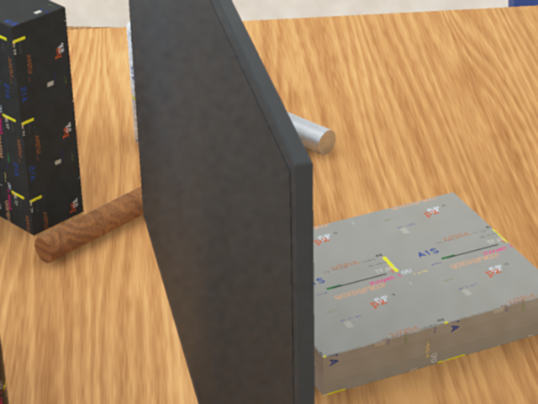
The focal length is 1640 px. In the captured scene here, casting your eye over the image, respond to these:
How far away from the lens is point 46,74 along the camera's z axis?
1.48 metres

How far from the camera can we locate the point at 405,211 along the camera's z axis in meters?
1.49

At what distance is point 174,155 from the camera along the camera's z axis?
113.8 centimetres

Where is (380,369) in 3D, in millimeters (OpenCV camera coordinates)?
(90, 136, 1329)

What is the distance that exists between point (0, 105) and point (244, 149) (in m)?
0.70

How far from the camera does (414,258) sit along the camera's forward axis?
1.42 metres

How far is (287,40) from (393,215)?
47.8cm

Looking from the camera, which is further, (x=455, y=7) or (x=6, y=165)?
(x=455, y=7)

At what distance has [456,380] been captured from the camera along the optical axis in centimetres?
133.3

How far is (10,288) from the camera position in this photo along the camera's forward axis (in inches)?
57.68

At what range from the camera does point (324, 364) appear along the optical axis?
130.1 cm

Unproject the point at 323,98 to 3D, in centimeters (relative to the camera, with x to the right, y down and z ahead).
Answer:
(5.9, -11.2, 177.7)

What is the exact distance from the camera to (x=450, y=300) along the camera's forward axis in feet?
4.47

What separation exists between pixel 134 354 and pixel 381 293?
0.21 meters

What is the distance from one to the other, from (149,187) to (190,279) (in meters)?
0.21

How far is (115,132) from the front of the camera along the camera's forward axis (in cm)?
171.9

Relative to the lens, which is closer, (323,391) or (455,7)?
(323,391)

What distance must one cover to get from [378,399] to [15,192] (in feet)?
1.40

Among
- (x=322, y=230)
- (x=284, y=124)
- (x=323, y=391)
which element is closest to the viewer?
(x=284, y=124)

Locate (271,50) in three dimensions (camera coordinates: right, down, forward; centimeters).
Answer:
(0.3, -17.4, 188.6)

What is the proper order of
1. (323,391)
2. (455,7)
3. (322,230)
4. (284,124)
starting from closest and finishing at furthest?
1. (284,124)
2. (323,391)
3. (322,230)
4. (455,7)

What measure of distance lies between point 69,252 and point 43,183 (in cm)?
7.0

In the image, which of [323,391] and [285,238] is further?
[323,391]
